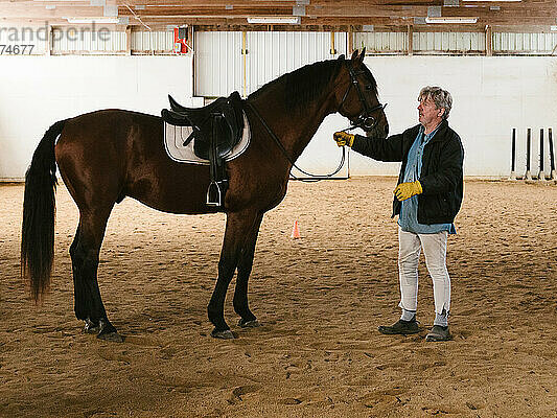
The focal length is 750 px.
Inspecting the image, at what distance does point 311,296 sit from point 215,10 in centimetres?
1405

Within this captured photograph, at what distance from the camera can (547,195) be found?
1604cm

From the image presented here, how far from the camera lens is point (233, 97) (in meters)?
4.70

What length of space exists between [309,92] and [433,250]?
126 centimetres

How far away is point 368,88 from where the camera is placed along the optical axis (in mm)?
4755

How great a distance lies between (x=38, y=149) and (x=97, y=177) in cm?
45

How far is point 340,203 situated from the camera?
1398 cm

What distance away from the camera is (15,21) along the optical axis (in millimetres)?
20062

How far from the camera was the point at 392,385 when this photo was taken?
12.0ft

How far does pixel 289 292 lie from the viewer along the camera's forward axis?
6.04 meters

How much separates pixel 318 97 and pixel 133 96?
17579 mm

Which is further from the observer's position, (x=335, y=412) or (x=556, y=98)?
(x=556, y=98)

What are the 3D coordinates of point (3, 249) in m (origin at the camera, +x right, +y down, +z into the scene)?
(-3.04, 0.44, 8.29)

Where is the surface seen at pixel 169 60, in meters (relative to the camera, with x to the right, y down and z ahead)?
(-3.11, -4.27, 21.55)

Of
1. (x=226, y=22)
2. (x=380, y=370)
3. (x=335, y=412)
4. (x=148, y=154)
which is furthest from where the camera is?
(x=226, y=22)

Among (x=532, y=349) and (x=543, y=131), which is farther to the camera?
(x=543, y=131)

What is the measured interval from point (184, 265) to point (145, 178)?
8.85ft

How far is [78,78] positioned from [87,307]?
17717mm

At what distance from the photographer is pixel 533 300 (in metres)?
5.67

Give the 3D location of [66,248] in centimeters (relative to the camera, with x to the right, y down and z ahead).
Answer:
(-242, 45, 856)

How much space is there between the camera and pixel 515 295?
5.87 m

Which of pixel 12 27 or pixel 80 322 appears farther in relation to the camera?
pixel 12 27

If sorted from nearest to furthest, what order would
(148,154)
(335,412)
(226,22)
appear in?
1. (335,412)
2. (148,154)
3. (226,22)
